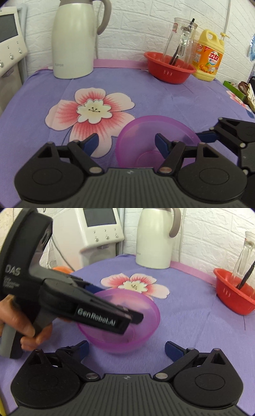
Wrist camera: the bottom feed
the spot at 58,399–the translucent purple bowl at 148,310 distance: 5.6 inches
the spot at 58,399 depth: 1.3 inches
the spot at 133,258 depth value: 17.5 inches
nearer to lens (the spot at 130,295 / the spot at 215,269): the spot at 130,295
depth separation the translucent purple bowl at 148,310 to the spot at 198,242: 6.5 inches
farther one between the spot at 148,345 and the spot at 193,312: the spot at 193,312
